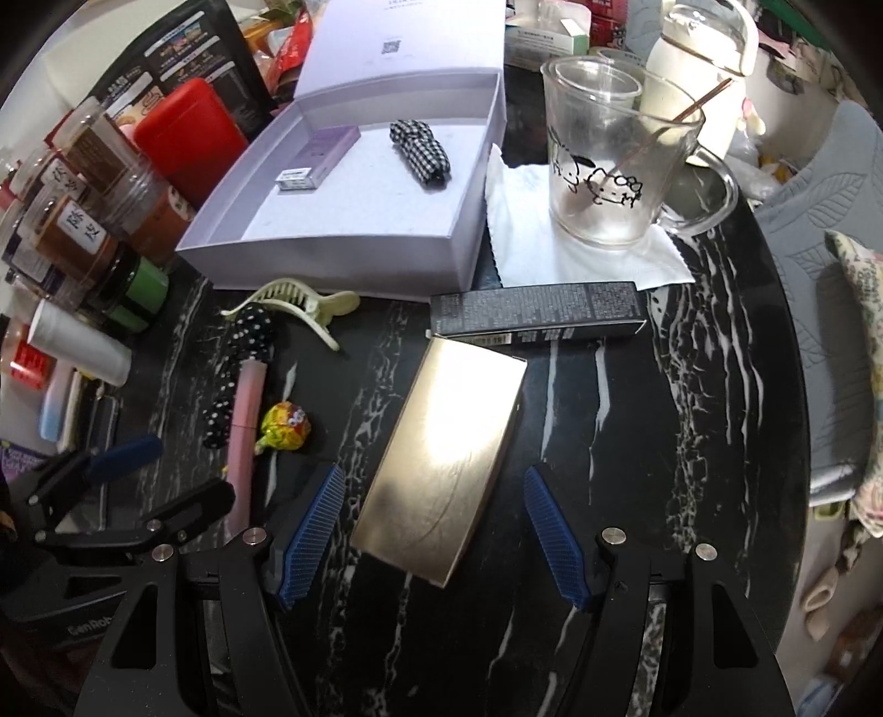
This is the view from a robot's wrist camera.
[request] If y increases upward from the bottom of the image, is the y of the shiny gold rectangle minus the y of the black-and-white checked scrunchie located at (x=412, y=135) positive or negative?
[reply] negative
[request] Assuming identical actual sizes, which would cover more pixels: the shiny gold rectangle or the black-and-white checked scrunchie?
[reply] the shiny gold rectangle
